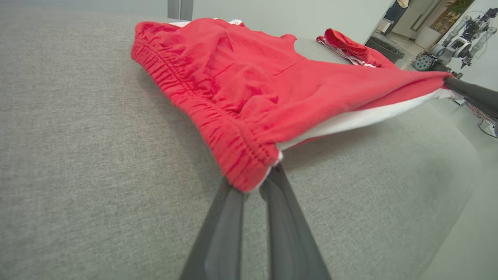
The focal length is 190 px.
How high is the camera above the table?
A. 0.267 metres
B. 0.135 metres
B
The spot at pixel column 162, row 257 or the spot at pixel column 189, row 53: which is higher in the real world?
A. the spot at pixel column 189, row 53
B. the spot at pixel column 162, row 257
A
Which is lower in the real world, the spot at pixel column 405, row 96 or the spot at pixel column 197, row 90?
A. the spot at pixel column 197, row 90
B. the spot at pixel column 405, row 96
A
